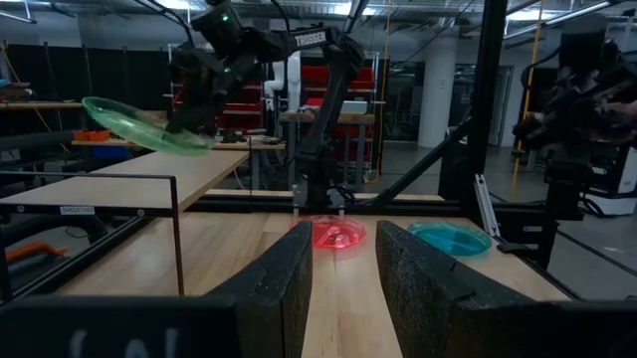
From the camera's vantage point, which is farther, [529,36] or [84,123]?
[529,36]

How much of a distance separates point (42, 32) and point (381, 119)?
4458mm

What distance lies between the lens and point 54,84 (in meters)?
3.692

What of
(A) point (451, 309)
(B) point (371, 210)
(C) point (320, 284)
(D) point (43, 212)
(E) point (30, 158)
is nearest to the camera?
(A) point (451, 309)

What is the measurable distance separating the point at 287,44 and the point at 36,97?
4469 millimetres

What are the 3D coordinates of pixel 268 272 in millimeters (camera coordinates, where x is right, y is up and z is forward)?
(-11, -19, 69)

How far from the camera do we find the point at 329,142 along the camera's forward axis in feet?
2.472

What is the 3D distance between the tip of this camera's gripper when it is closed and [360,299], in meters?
0.364

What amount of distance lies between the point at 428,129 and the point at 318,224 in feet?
14.290

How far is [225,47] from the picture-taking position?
1.726 feet

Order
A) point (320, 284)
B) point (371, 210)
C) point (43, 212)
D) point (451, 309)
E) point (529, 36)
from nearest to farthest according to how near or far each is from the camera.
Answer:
point (451, 309) < point (43, 212) < point (320, 284) < point (371, 210) < point (529, 36)

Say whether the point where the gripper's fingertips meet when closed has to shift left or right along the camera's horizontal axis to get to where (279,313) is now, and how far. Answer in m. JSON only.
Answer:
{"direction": "left", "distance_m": 0.017}

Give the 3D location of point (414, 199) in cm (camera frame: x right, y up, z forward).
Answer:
(24.5, -4.4, 84.1)

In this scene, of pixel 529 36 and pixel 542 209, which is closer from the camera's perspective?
pixel 542 209

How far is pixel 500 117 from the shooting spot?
175.73 inches

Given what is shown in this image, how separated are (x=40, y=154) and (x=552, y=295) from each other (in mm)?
4462

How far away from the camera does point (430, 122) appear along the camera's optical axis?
464.2 cm

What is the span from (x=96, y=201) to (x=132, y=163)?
0.229 meters

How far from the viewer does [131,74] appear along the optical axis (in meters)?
3.904

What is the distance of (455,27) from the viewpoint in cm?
447.8

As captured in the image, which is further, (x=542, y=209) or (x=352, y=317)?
(x=542, y=209)

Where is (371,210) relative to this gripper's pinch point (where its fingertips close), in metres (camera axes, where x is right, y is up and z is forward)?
(0.112, -0.048, 0.663)

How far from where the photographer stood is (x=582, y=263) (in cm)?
237.6

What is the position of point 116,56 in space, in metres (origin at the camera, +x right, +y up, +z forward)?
(-2.457, 1.523, 3.847)

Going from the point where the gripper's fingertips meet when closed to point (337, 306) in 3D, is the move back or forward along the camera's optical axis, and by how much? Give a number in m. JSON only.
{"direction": "forward", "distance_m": 0.315}

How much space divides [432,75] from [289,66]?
2697mm

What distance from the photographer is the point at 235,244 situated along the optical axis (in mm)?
596
